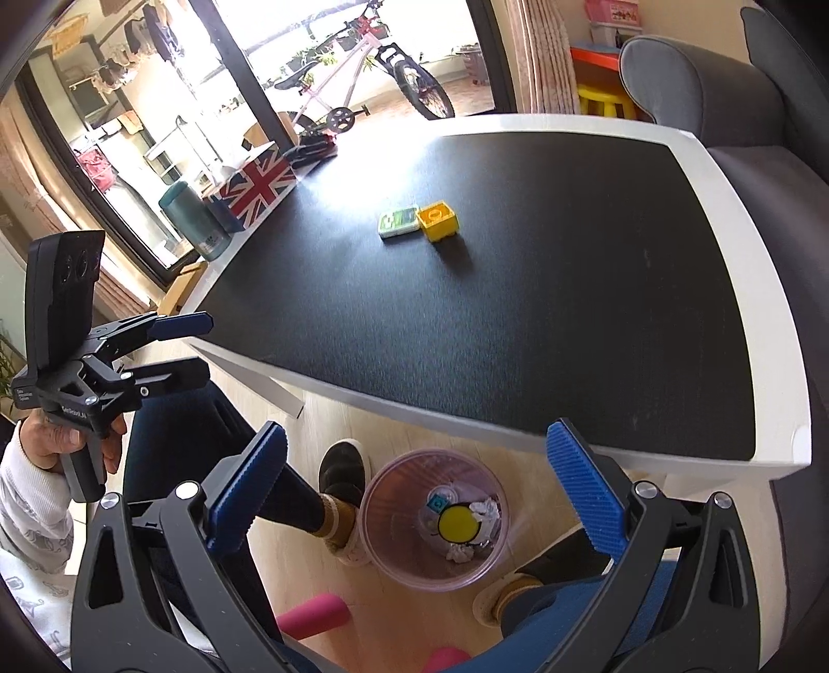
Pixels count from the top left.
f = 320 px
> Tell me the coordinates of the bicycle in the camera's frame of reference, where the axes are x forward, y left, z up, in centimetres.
(133.0, -2.7, 135.8)
